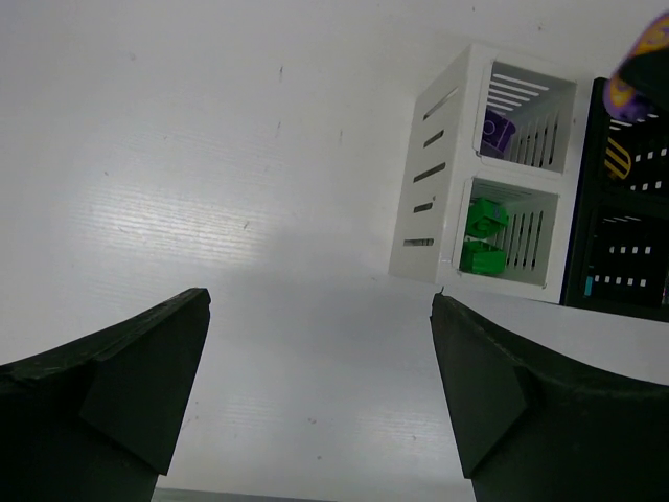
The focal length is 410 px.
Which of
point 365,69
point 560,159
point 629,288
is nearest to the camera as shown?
point 560,159

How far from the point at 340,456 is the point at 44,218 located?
37.6cm

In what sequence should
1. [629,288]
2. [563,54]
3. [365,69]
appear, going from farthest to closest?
1. [563,54]
2. [365,69]
3. [629,288]

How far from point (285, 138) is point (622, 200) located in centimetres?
30.6

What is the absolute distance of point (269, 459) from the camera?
0.419 meters

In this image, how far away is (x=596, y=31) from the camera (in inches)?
18.53

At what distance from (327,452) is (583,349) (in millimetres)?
316

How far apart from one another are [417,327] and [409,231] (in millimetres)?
115

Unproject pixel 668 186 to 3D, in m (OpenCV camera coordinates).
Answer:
(0.289, -0.059, 0.352)

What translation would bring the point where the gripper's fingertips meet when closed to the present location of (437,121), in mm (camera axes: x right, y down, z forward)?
(97, -134, 211)

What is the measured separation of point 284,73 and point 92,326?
0.312 metres

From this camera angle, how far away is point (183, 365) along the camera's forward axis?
12.6 centimetres

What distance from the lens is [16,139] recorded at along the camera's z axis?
378 millimetres

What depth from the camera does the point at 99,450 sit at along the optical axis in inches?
3.24

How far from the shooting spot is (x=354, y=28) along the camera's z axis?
0.426m

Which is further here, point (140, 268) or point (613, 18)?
point (613, 18)

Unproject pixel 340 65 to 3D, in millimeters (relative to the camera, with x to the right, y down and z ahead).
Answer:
(6, -197, 424)

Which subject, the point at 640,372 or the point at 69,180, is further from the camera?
the point at 640,372

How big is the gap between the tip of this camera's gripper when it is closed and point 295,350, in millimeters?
286

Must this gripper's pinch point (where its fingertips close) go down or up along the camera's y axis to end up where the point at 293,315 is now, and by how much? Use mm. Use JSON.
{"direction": "down", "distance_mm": 45}

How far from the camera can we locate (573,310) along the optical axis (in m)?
0.471

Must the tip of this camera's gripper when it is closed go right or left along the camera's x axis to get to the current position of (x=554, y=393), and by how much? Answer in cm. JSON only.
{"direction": "right", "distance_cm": 4.2}

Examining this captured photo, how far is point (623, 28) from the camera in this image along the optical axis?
47.6 centimetres

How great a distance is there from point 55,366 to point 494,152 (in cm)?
38.7

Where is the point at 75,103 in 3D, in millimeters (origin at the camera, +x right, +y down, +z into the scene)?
(-246, -144, 385)

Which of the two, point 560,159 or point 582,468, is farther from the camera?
point 560,159

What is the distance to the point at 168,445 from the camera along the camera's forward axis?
116mm
